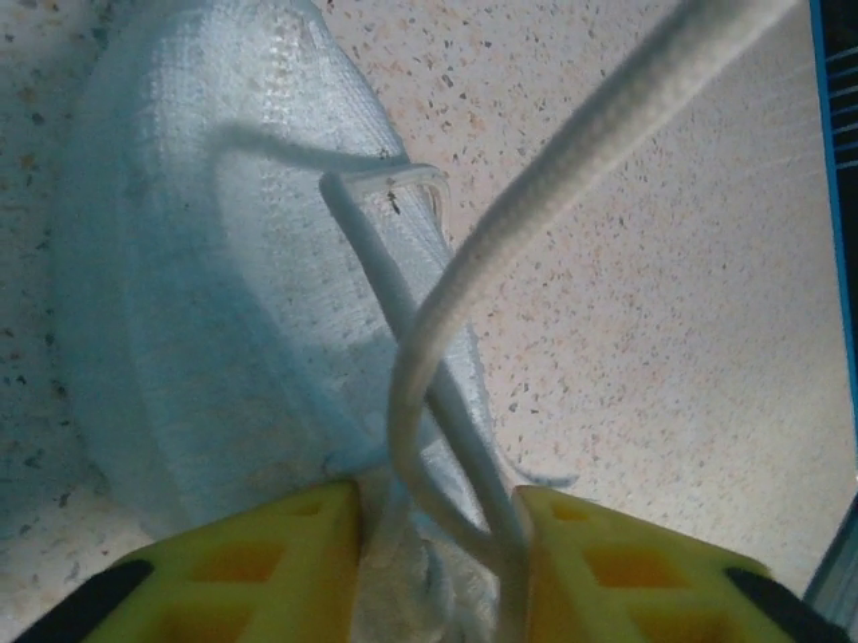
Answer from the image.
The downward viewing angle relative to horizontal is 50 degrees.
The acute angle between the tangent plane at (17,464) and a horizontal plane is 0 degrees.
